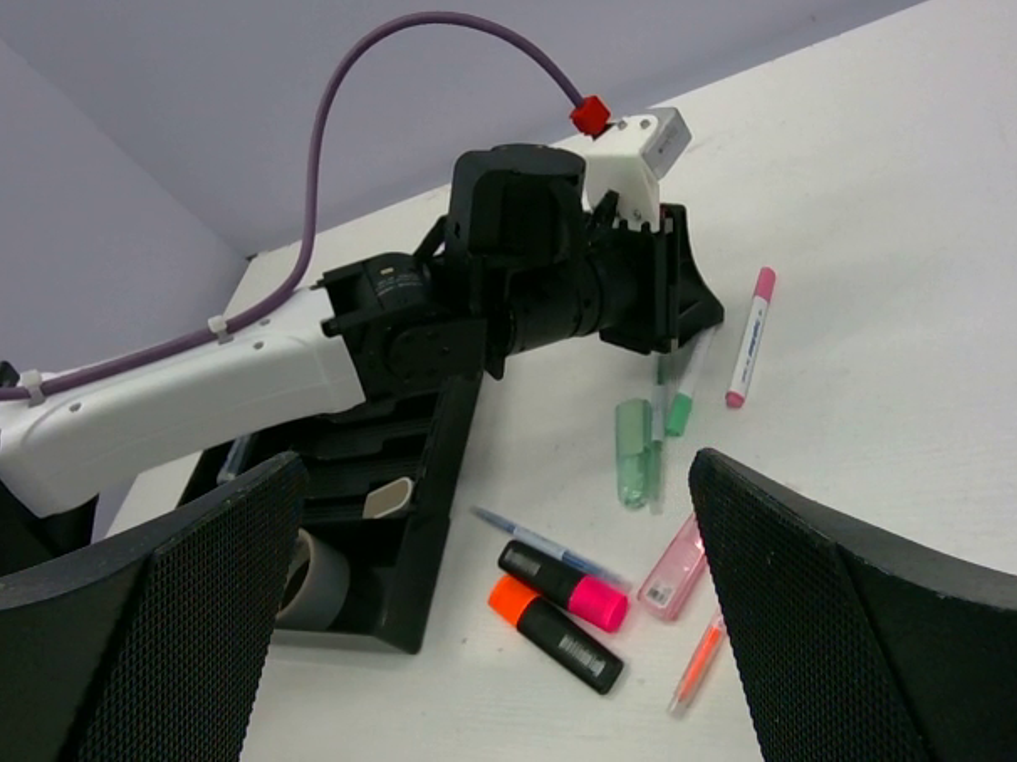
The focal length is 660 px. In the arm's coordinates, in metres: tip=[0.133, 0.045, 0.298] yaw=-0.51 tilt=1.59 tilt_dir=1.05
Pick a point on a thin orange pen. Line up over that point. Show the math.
Thin orange pen: at (712, 640)
Going straight down, the gripper lands at: (799, 721)
Gap right in the image ≈ -0.035 m
Gap up in the image ≈ 0.046 m
Image right, in the arm's axes = (cos(yaw), sin(yaw)) = (cos(-0.51), sin(-0.51)) = (0.873, -0.488)
Image up, in the arm's axes = (-sin(yaw), cos(yaw)) = (0.488, 0.873)
Move = gap right * image right + gap up * image up = -0.035 * (0.873, -0.488) + 0.046 * (0.488, 0.873) = (-0.008, 0.057) m
Target = tip + move = (0.133, 0.045) + (-0.008, 0.057) = (0.125, 0.102) m
Length of the move = sqrt((-0.008)^2 + 0.057^2) = 0.058 m
Already lined up (within 0.02 m)? 0.058 >= 0.02, so no
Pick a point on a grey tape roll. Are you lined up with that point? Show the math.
Grey tape roll: at (316, 589)
Going straight down, the gripper lands at: (799, 721)
Gap right in the image ≈ -0.329 m
Gap up in the image ≈ 0.127 m
Image right, in the arm's axes = (cos(yaw), sin(yaw)) = (cos(-0.51), sin(-0.51)) = (0.873, -0.488)
Image up, in the arm's axes = (-sin(yaw), cos(yaw)) = (0.488, 0.873)
Move = gap right * image right + gap up * image up = -0.329 * (0.873, -0.488) + 0.127 * (0.488, 0.873) = (-0.225, 0.271) m
Target = tip + move = (0.133, 0.045) + (-0.225, 0.271) = (-0.092, 0.316) m
Length of the move = sqrt((-0.225)^2 + 0.271^2) = 0.352 m
Lined up (within 0.02 m)? 0.352 >= 0.02, so no
